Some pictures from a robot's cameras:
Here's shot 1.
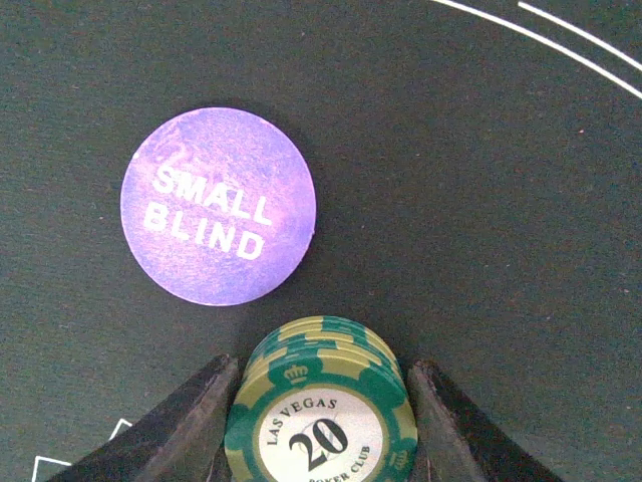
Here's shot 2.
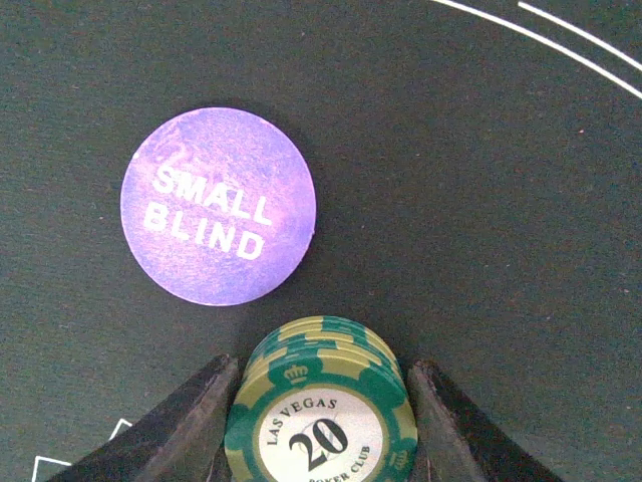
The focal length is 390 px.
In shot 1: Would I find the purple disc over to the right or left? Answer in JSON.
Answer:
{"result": "left"}
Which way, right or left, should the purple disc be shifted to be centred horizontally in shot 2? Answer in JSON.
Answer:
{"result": "right"}
